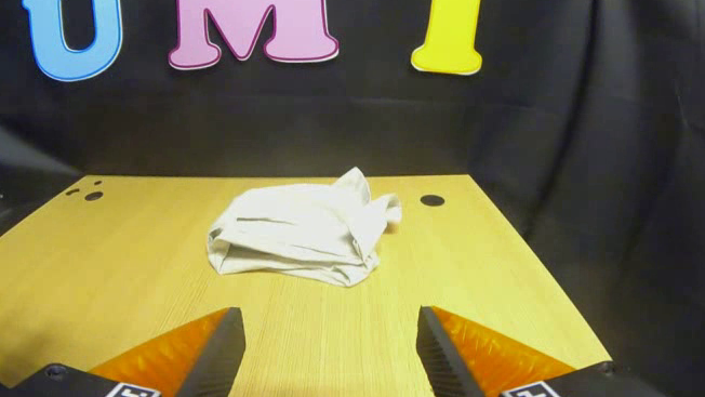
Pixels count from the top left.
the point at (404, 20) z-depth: 51.4 centimeters
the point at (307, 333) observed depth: 32.3 centimeters
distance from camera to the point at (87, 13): 42.5 centimeters
